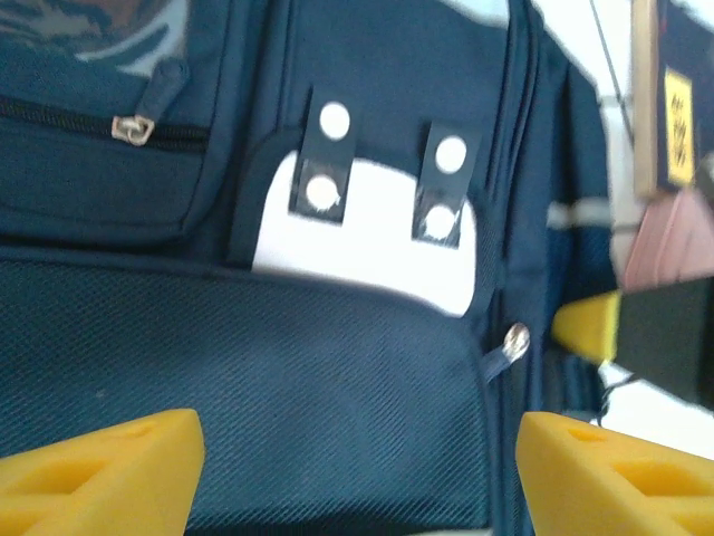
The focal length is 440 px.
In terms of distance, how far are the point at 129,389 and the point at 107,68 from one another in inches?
4.83

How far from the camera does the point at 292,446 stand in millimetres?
150

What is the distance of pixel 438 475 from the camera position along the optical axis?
17.3 centimetres

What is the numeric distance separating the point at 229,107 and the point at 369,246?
82 mm

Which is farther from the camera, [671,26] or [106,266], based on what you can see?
[671,26]

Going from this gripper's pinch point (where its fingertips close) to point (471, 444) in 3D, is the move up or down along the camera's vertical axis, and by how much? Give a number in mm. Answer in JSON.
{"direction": "down", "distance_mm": 38}

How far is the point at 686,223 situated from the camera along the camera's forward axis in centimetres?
29.0

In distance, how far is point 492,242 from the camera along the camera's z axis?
21.5 cm

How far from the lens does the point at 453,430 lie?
0.589ft

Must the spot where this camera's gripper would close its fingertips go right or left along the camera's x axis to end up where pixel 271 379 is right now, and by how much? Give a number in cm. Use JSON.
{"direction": "left", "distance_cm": 3.0}

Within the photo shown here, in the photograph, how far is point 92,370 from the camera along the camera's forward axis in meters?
0.13

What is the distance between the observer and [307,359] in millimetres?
159

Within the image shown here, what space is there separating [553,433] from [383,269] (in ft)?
0.40

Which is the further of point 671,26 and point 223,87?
point 671,26

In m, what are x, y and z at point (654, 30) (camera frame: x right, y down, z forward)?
(0.238, -0.190, 0.347)

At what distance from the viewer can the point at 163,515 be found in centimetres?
7.8

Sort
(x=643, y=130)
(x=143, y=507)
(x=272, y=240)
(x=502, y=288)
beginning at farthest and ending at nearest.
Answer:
(x=643, y=130) → (x=502, y=288) → (x=272, y=240) → (x=143, y=507)

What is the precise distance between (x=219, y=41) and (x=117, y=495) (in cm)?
17.9

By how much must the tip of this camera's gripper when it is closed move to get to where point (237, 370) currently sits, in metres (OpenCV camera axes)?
(-0.041, -0.001, 0.054)

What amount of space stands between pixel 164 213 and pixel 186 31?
79mm

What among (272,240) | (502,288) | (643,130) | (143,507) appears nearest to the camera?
(143,507)

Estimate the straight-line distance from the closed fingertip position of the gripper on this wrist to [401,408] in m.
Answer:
0.08

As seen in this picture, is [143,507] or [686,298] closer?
[143,507]

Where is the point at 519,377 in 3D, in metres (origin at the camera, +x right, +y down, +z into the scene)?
(0.078, 0.051, 0.210)

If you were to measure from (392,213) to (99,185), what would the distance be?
11.8 centimetres

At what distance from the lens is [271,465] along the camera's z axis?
146mm

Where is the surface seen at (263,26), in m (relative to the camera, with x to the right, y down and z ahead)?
(-0.040, -0.108, 0.193)
